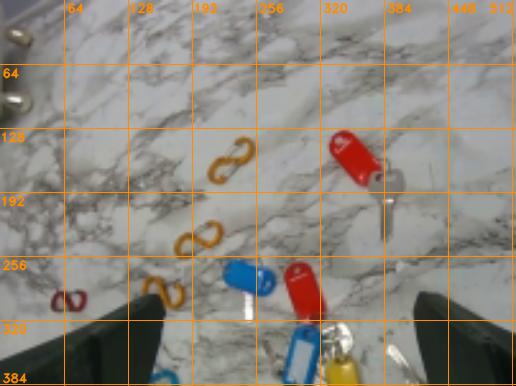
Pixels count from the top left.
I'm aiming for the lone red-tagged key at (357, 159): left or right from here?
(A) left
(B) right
(B)

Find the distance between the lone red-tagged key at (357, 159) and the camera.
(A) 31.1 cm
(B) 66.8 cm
(A)

